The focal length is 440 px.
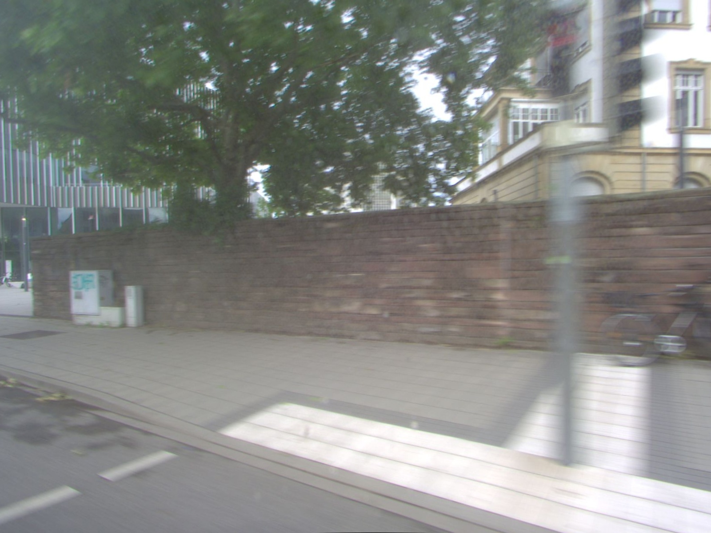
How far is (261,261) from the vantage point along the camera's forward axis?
363 inches

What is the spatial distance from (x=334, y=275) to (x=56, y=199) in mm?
52908

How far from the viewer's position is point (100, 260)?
466 inches

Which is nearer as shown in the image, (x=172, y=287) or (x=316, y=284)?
(x=316, y=284)

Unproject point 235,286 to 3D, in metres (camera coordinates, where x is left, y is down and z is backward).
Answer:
(2.59, 0.42, -9.56)

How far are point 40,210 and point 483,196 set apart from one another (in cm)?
5342

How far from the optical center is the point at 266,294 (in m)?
9.16

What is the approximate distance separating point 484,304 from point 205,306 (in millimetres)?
6235

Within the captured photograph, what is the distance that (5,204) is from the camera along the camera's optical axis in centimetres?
4850

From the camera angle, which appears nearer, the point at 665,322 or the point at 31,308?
the point at 665,322

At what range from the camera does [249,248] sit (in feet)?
30.6

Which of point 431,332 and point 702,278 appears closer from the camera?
point 702,278

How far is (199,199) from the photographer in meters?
9.89

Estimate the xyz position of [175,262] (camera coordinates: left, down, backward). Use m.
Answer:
(4.23, -0.09, -10.43)

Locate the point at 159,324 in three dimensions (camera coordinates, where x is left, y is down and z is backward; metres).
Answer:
(4.67, 1.34, -10.58)

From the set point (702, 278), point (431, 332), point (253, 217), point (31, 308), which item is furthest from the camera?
point (31, 308)

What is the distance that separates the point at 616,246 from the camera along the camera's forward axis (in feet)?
20.3

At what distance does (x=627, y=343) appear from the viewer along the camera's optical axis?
6012 millimetres

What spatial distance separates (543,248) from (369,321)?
10.6 feet

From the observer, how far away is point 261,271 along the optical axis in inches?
363

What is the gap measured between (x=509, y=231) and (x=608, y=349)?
7.30 feet

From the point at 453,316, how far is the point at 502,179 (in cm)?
1733

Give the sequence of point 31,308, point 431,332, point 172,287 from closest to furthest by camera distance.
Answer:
point 431,332
point 172,287
point 31,308
